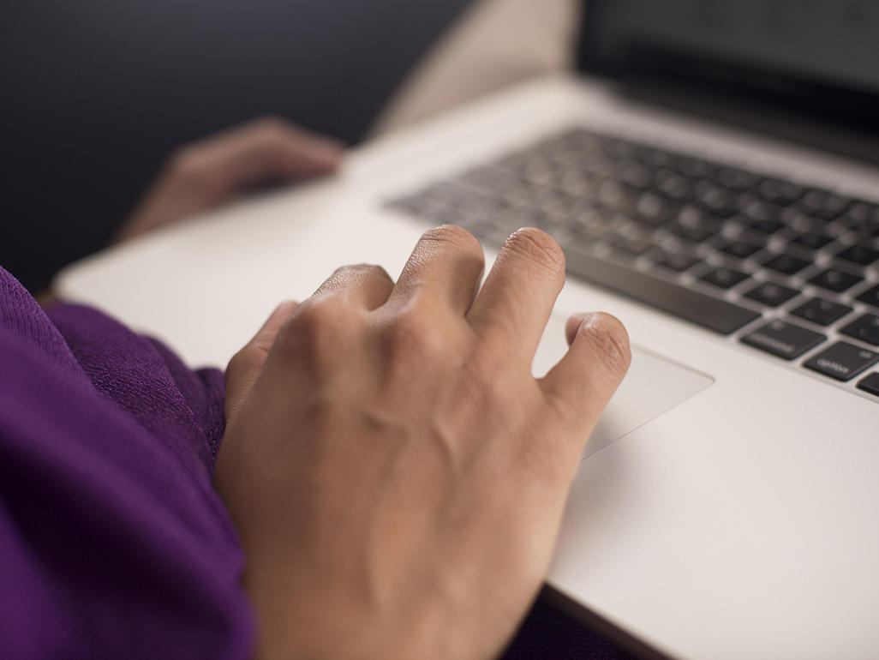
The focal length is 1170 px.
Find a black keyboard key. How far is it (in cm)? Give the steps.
Location: (661, 294)
Opposite edges: (568, 261), (749, 322)
Span in pixels = sqrt((749 - 568)^2 + (322 - 261)^2) = 191 px
True span ≈ 5.8 cm
Depth = focal length * true span / span in pixels = 1170 * 5.8 / 191 = 35.5 cm
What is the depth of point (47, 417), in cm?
24.7
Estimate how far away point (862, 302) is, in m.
0.337
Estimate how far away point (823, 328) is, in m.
0.329
